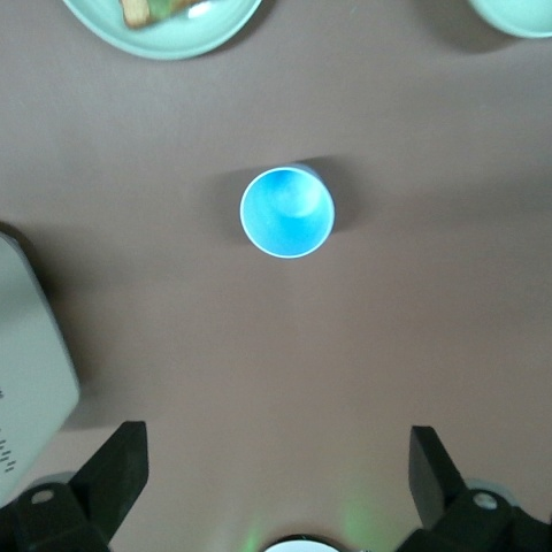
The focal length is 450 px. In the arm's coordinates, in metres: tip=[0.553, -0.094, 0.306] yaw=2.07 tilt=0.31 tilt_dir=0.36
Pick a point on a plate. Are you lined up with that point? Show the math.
Plate: pixel (194, 31)
Spot straight below the gripper: (306, 243)
Offset right in the image ~ -0.095 m
Offset up in the image ~ 0.174 m
Image right, in the arm's axes = (cos(yaw), sin(yaw)) = (cos(2.07), sin(2.07)) = (-0.479, 0.878)
Image up, in the arm's axes = (-sin(yaw), cos(yaw)) = (-0.878, -0.479)
Move = offset right * image right + offset up * image up = -0.095 * (-0.479, 0.878) + 0.174 * (-0.878, -0.479) = (-0.107, -0.167) m
New position = tip + move = (0.553, -0.094) + (-0.107, -0.167) = (0.446, -0.261) m
Length of the move = sqrt((-0.107)**2 + (-0.167)**2) = 0.198 m
Lined up (within 0.02 m)? 0.198 >= 0.02, so no
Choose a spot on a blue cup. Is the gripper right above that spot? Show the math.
Blue cup: pixel (286, 206)
Spot straight below the gripper: (306, 243)
Offset right in the image ~ -0.022 m
Offset up in the image ~ 0.018 m
Image right, in the arm's axes = (cos(yaw), sin(yaw)) = (cos(2.07), sin(2.07)) = (-0.479, 0.878)
Image up, in the arm's axes = (-sin(yaw), cos(yaw)) = (-0.878, -0.479)
Move = offset right * image right + offset up * image up = -0.022 * (-0.479, 0.878) + 0.018 * (-0.878, -0.479) = (-0.005, -0.028) m
New position = tip + move = (0.553, -0.094) + (-0.005, -0.028) = (0.548, -0.122) m
Length of the move = sqrt((-0.005)**2 + (-0.028)**2) = 0.028 m
Lined up (within 0.02 m)? 0.028 >= 0.02, so no
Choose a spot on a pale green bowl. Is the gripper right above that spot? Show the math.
Pale green bowl: pixel (519, 17)
Spot straight below the gripper: (306, 243)
Offset right in the image ~ 0.171 m
Offset up in the image ~ 0.176 m
Image right, in the arm's axes = (cos(yaw), sin(yaw)) = (cos(2.07), sin(2.07)) = (-0.479, 0.878)
Image up, in the arm's axes = (-sin(yaw), cos(yaw)) = (-0.878, -0.479)
Move = offset right * image right + offset up * image up = 0.171 * (-0.479, 0.878) + 0.176 * (-0.878, -0.479) = (-0.236, 0.066) m
New position = tip + move = (0.553, -0.094) + (-0.236, 0.066) = (0.317, -0.028) m
Length of the move = sqrt((-0.236)**2 + 0.066**2) = 0.245 m
Lined up (within 0.02 m)? 0.245 >= 0.02, so no
